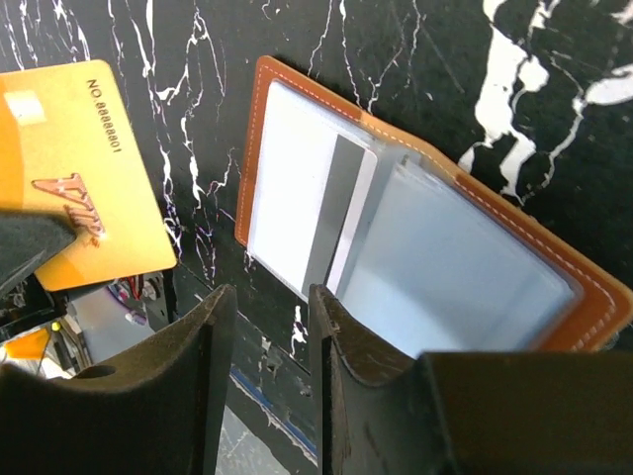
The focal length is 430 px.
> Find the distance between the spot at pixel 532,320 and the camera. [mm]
About 131 mm.
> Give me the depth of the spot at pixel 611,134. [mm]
About 113 mm.
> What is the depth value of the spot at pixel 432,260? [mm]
About 150 mm.
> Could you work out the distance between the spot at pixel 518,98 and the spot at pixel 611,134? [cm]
About 2.5 cm.
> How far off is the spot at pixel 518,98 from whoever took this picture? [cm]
About 12.4 cm.
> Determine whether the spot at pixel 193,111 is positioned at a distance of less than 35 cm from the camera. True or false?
True.
